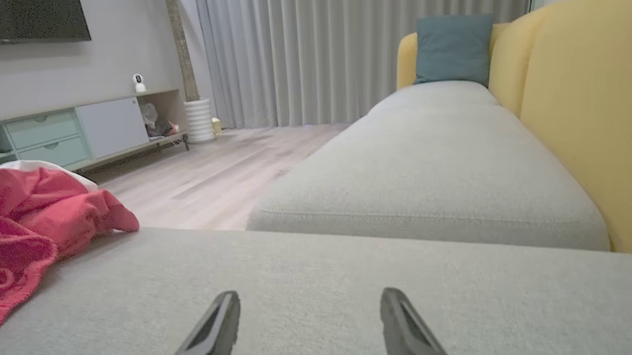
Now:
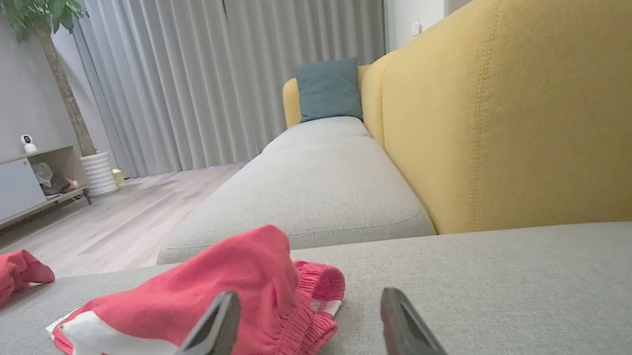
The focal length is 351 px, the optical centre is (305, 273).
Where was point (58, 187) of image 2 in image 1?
[160, 129]
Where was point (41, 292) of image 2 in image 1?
[122, 242]
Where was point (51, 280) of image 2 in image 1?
[134, 229]
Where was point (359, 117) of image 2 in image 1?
[484, 83]
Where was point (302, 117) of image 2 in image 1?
[416, 78]
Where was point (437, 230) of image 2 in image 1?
[612, 241]
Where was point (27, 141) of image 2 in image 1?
[138, 80]
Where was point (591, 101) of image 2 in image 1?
out of view
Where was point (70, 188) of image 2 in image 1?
[171, 131]
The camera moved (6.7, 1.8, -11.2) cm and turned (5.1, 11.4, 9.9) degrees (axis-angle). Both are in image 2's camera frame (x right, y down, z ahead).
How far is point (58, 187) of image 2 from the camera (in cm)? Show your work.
Match in image 1: (160, 129)
Lens distortion: small
Corrected for the turn = (160, 129) rotated by (-5.1, -11.4, -9.9) degrees = (53, 185)
Shift in x = 53 - 58 = -5 px, too small to triangulate
Estimated depth: about 271.1 cm
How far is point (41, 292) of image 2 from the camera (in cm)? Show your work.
Match in image 1: (122, 242)
Lens distortion: small
Corrected for the turn = (122, 242) rotated by (-5.1, -11.4, -9.9) degrees = (21, 314)
Shift in y = 314 - 292 = 22 px
Pixels from centre = 314 - 273 = 41 px
Depth = (focal length * move down - pixels from centre * move ahead) / shift = (351 * 1.8 - 41 * (-11.2)) / 22 = (631.8 - (-459.2)) / 22 = 1091 / 22 = 49.6 cm
